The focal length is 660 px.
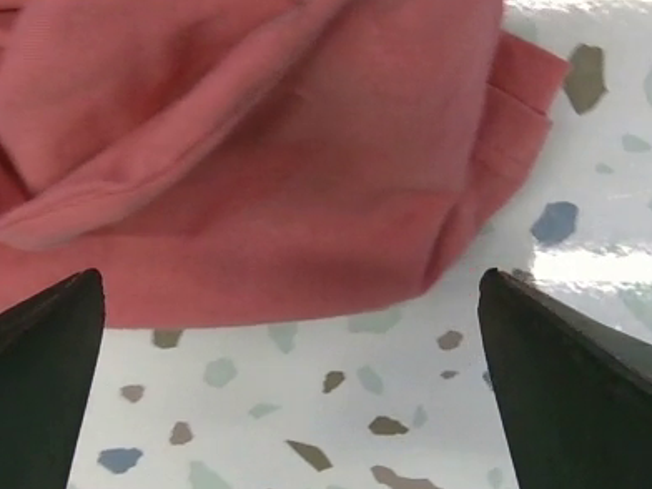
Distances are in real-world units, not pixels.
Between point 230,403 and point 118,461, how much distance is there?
5.6 centimetres

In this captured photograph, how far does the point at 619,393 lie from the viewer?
0.290ft

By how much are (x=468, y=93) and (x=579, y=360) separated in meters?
0.082

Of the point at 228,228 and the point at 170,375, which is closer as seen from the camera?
the point at 228,228

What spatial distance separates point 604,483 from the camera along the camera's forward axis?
0.306ft

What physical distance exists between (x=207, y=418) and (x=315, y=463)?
4.4 centimetres

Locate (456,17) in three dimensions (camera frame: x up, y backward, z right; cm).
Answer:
(4.9, -14.1, 2.8)

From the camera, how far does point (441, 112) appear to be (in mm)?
162

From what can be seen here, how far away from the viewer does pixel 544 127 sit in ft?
0.612

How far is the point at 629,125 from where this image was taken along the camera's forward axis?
7.89 inches

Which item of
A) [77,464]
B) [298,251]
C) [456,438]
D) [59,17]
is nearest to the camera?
[59,17]

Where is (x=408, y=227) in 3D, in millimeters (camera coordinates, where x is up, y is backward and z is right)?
(5, -193, 24)

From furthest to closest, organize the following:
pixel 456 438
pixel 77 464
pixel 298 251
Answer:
pixel 77 464 > pixel 456 438 > pixel 298 251

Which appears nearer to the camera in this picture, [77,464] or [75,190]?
[75,190]

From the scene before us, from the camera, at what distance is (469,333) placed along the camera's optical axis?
8.83 inches

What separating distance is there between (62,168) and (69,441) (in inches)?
2.91

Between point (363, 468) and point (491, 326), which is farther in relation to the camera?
point (363, 468)

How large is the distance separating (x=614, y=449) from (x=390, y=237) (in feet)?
0.366

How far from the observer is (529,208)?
21.1cm

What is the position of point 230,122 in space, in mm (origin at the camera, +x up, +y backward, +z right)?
(27, -143, -21)

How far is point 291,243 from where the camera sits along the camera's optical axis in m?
0.205

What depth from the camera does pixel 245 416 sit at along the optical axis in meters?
0.246
